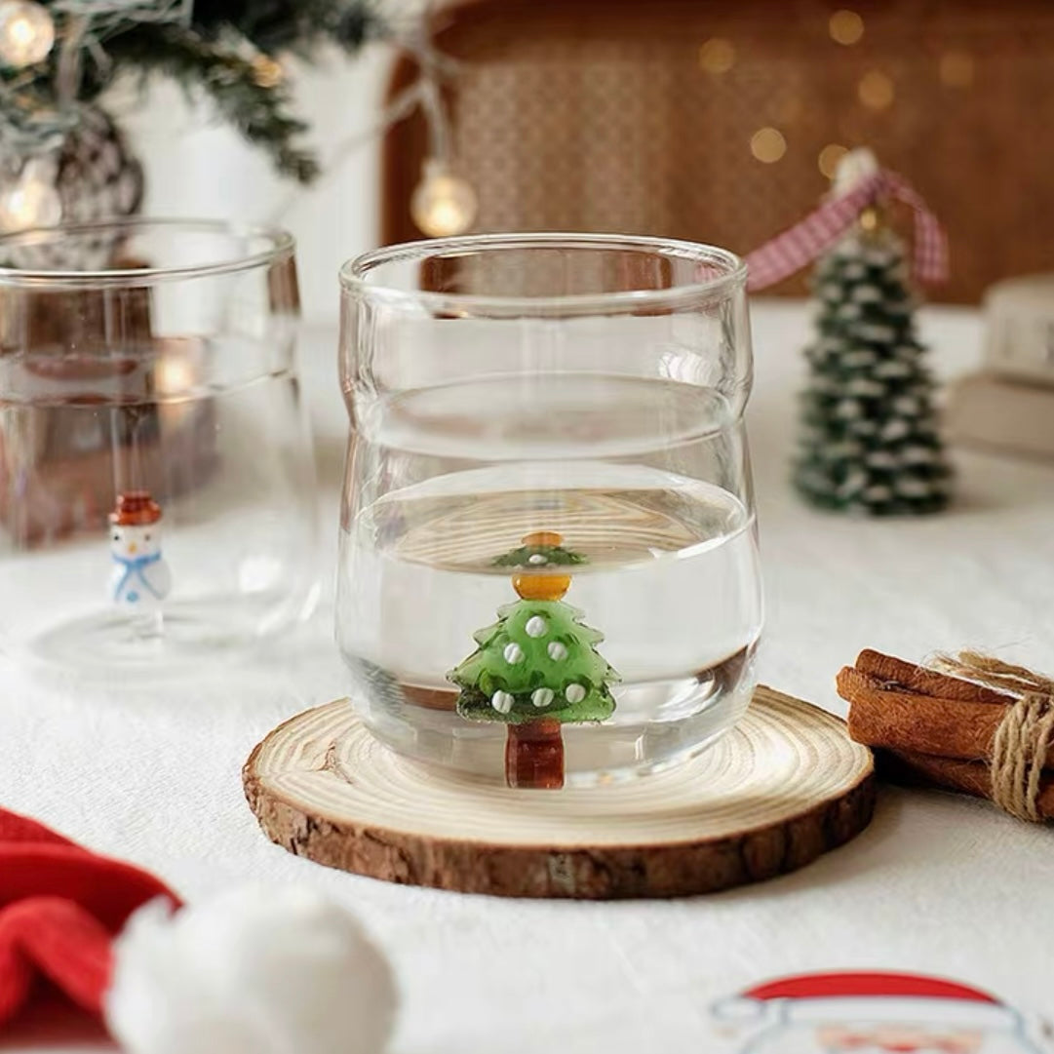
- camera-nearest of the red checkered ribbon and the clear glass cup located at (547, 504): the clear glass cup
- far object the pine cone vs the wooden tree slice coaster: the pine cone
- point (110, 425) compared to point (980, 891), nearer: point (980, 891)
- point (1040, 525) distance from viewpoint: 779 mm
